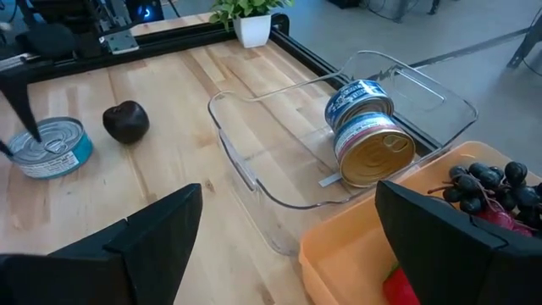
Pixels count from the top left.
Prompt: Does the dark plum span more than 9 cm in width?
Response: no

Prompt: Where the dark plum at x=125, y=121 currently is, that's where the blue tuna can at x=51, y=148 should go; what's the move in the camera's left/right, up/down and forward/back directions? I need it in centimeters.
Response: right 7.9, up 3.6 and forward 2.5

